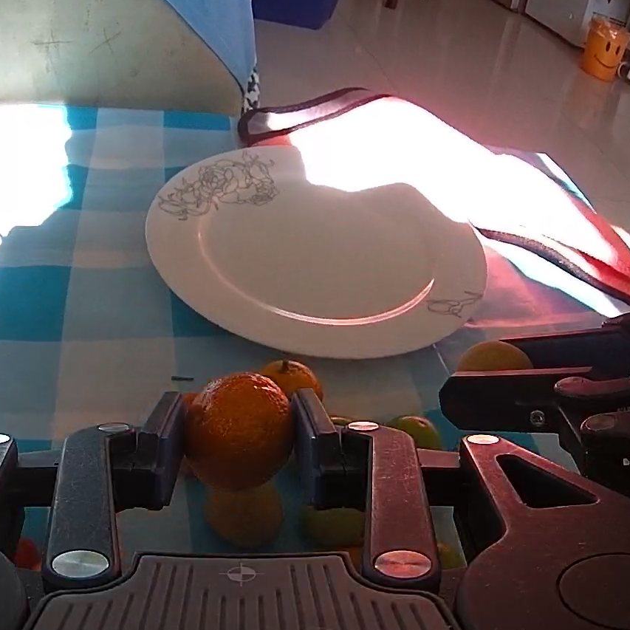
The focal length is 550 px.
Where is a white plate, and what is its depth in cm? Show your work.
Pixel: (298, 265)
Opposite edges: (152, 204), (472, 310)
Size in the image = √((472 - 152)² + (310 - 204)²) = 337 px
True size ≈ 19.4 cm
Distance = focal length · true size / size in the image = 550 · 19.4 / 337 = 31.7 cm
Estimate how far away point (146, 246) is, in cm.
29.6
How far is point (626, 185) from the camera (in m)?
1.269
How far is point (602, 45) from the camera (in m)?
1.834
